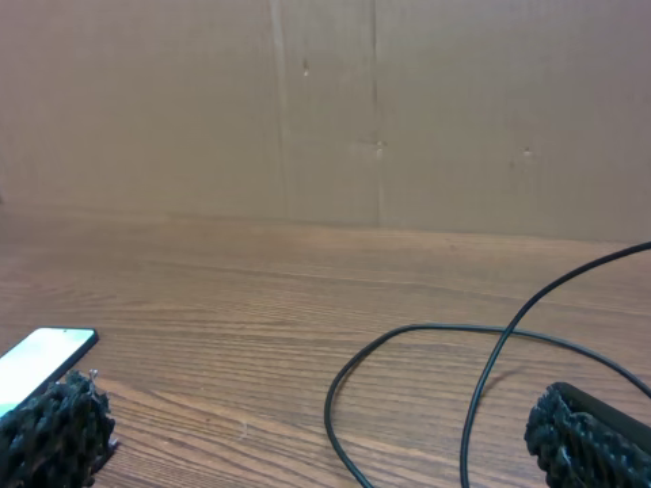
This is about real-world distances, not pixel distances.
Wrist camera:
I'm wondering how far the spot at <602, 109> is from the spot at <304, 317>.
Approx. 412 millimetres.
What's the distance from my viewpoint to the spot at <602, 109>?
Approx. 496 millimetres.
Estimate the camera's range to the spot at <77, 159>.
Approx. 806 millimetres.
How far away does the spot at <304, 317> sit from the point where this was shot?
Approx. 454 millimetres.
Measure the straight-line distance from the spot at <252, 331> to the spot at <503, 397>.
Approx. 237 millimetres.
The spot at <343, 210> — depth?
Approx. 662 millimetres.
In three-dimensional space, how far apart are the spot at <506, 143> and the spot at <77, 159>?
Approx. 728 millimetres.
